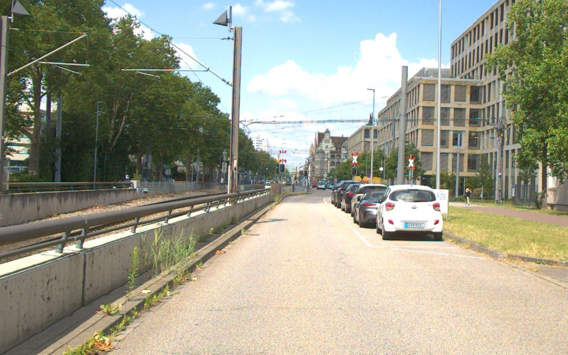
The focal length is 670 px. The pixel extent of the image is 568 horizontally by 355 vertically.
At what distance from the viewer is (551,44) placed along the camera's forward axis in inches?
1785

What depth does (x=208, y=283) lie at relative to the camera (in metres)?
10.3

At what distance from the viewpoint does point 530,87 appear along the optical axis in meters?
44.7

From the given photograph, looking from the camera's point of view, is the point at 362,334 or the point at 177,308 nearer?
the point at 362,334

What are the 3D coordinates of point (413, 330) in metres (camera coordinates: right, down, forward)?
(1.40, 1.58, 7.14)

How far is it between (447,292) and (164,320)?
4191 mm

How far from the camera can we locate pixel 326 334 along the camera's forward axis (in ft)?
22.7

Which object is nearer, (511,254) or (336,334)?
(336,334)

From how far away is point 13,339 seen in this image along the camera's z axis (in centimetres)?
568

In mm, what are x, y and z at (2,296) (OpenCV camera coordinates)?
(-2230, 897, 5387)

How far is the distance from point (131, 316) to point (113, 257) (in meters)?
1.43

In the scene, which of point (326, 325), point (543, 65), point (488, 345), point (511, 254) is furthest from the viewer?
point (543, 65)

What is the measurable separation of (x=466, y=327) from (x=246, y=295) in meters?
3.18

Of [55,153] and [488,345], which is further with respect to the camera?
[55,153]

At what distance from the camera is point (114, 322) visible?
693 centimetres

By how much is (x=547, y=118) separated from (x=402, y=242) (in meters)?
25.2

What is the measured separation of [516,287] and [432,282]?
129 cm

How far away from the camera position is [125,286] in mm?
9089

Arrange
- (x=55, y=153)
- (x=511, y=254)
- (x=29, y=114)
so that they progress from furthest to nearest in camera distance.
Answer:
(x=55, y=153) → (x=29, y=114) → (x=511, y=254)

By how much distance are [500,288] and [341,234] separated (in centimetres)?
1071

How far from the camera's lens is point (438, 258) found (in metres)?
14.0

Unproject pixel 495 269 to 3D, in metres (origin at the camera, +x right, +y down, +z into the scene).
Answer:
(3.97, 1.65, 12.37)

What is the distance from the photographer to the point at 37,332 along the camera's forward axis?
244 inches
